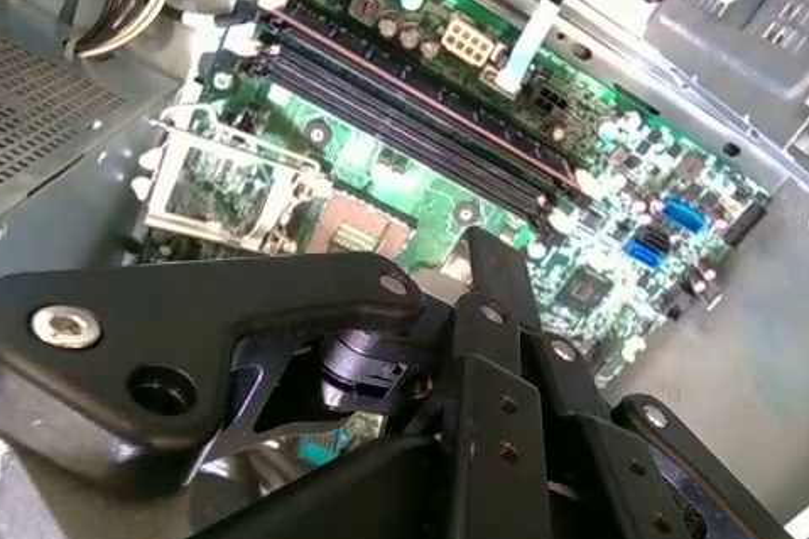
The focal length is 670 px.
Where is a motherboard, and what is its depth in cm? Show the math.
Pixel: (363, 132)
Endpoints: (212, 69), (683, 310)
Apparent span = sqrt((683 - 212)^2 + (310 - 69)^2) = 529 px
Real span: about 24.2 cm
Depth = focal length * real span / apparent span = 670 * 24.2 / 529 = 30.7 cm
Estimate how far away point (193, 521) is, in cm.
6.8
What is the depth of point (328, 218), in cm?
30.7
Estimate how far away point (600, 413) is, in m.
0.113
